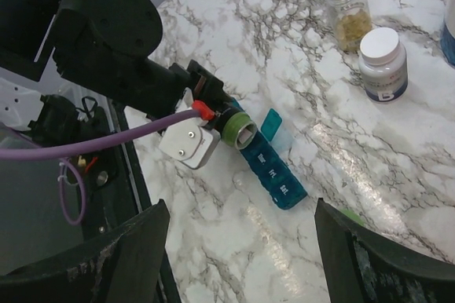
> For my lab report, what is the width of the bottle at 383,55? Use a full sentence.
The bottle at 383,55 has a width of 4.9 cm.
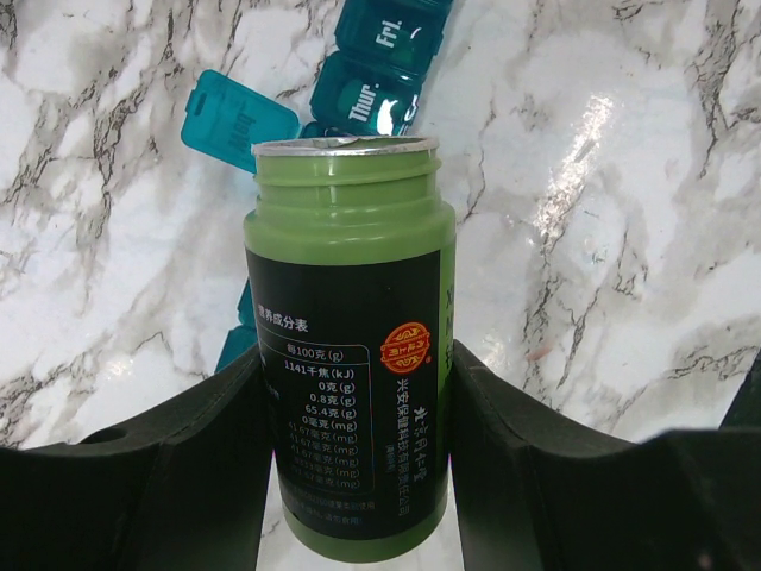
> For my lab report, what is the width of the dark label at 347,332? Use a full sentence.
The dark label at 347,332 has a width of 3.9 cm.
